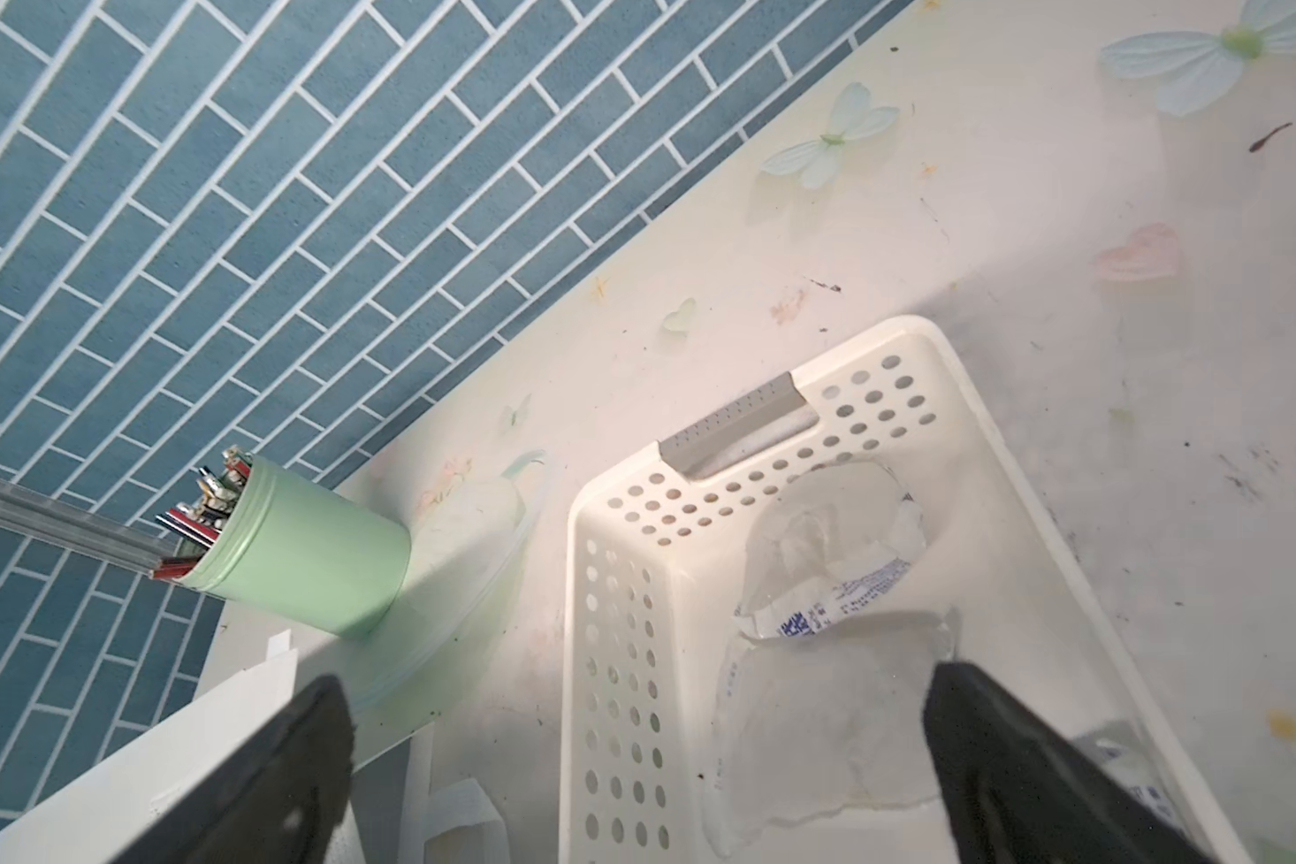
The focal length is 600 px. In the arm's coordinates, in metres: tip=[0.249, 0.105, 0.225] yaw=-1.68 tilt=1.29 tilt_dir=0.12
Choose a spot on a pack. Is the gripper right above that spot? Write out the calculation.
Pack: at (827, 597)
Going straight down, the gripper lands at: (994, 843)
Gap right in the image ≈ -0.035 m
Gap up in the image ≈ 0.087 m
Image right, in the arm's axes = (cos(yaw), sin(yaw)) = (cos(-1.68), sin(-1.68)) = (-0.109, -0.994)
Image up, in the arm's axes = (-sin(yaw), cos(yaw)) = (0.994, -0.109)
Move = gap right * image right + gap up * image up = -0.035 * (-0.109, -0.994) + 0.087 * (0.994, -0.109) = (0.090, 0.025) m
Goal = tip + move = (0.249, 0.105) + (0.090, 0.025) = (0.339, 0.130) m
Distance to move = sqrt(0.090^2 + 0.025^2) = 0.093 m
Lined up (within 0.02 m)? 0.093 >= 0.02, so no
